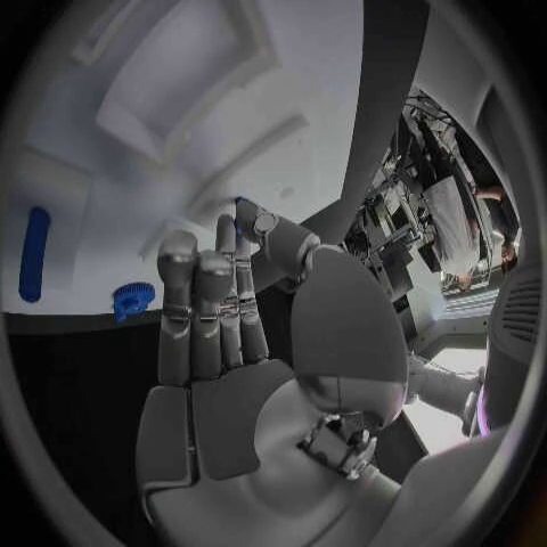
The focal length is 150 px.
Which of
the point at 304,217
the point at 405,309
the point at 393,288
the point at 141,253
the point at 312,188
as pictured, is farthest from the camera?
the point at 405,309

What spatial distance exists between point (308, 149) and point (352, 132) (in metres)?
0.050

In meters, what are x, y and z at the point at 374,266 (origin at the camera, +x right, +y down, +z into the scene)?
(0.834, -0.039, 1.051)

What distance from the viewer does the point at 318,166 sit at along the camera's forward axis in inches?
5.43

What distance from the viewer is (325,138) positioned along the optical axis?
10.7 cm

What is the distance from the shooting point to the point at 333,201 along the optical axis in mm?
223

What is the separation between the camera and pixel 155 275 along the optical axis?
167 millimetres

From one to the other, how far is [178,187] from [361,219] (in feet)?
4.512

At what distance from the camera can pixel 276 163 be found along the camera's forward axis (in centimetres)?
11.1

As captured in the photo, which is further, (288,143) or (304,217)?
(304,217)

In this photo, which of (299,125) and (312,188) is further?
(312,188)

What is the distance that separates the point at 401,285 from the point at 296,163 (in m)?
1.395

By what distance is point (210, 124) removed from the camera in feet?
0.218

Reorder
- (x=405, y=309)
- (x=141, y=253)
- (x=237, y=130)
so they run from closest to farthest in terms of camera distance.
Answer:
(x=237, y=130), (x=141, y=253), (x=405, y=309)

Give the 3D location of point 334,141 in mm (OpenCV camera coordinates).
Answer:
(60, -96, 114)

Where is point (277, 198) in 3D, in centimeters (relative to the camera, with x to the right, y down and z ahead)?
(0.9, -6.2, 15.4)

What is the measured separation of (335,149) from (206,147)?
0.118 m

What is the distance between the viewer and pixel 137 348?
31.1 cm

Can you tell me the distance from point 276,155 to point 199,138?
0.057 m

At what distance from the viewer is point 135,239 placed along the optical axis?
0.337 feet

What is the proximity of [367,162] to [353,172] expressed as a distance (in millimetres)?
24

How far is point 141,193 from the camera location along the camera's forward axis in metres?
0.076

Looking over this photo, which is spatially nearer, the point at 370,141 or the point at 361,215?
the point at 370,141
